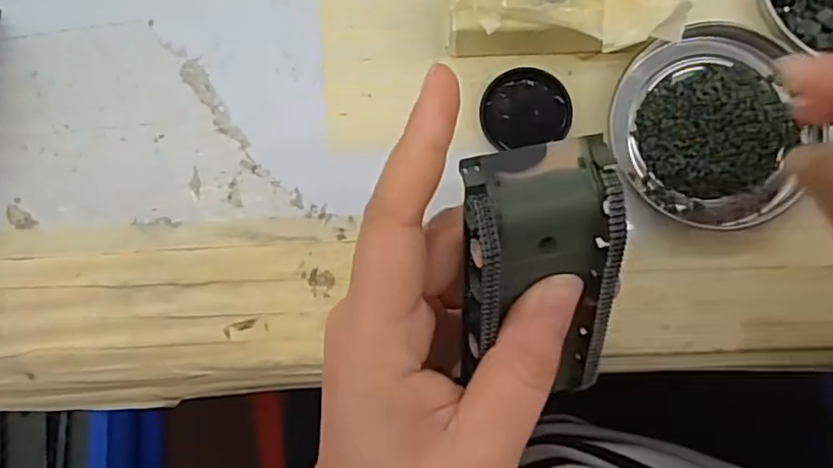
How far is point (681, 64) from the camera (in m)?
0.238
